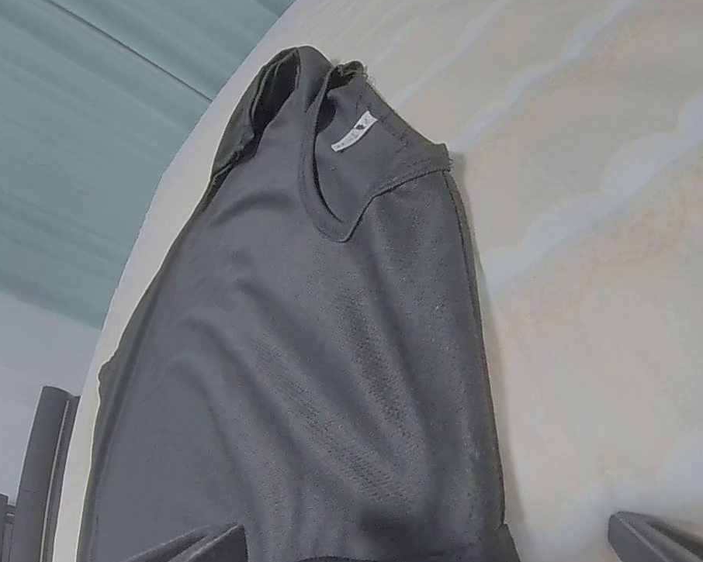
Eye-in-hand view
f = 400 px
Operator: How much distance lies between the point at (x=382, y=98) and the point at (x=526, y=25), point to point in inches?
Robot: 4.0 inches.
Operator: distance from camera to the point at (x=526, y=25) in inches?
Robot: 6.7 inches.
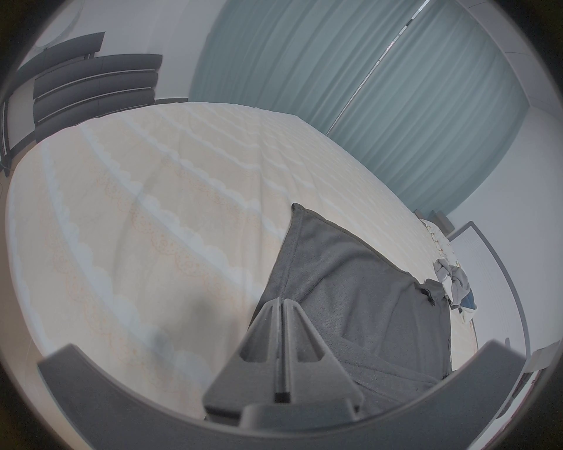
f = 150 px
Operator: How much distance lies between the point at (x=211, y=235) and the point at (x=390, y=184), point to point in inches?
Robot: 66.8 inches.
Operator: distance from camera to the point at (x=156, y=278) in inches?
Robot: 3.5 inches.
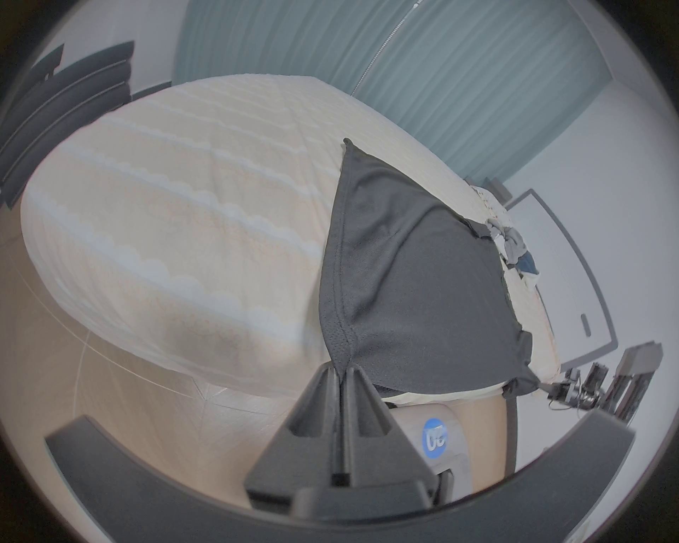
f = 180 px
Operator: How much distance lies between the point at (x=279, y=330) and the point at (x=280, y=277), point to point in inches?
Robot: 1.6 inches.
Operator: distance from camera to the point at (x=331, y=174) in inches?
Robot: 9.9 inches.
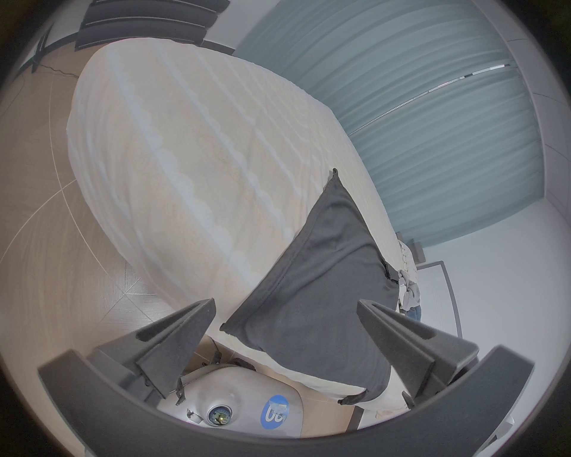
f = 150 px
Operator: How much distance lies between the point at (x=180, y=273) and the point at (x=406, y=250), point to point in inches?
Robot: 71.5 inches.
Operator: distance from camera to the point at (x=180, y=273) in inches?
Robot: 4.8 inches.
